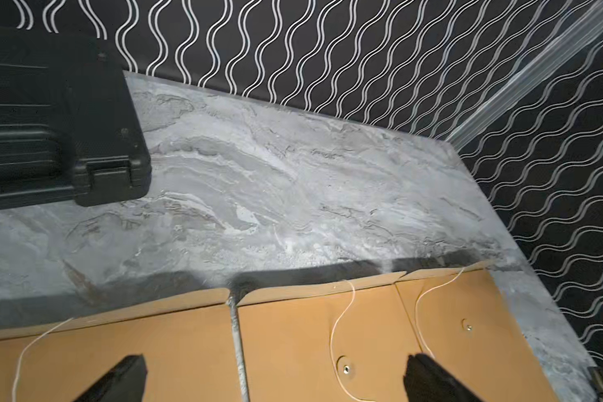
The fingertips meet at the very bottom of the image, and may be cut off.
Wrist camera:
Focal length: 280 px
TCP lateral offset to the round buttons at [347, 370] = 7.7 cm to the right
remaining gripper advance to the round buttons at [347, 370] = 14.2 cm
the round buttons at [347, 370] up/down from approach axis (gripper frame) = 19.8 cm down
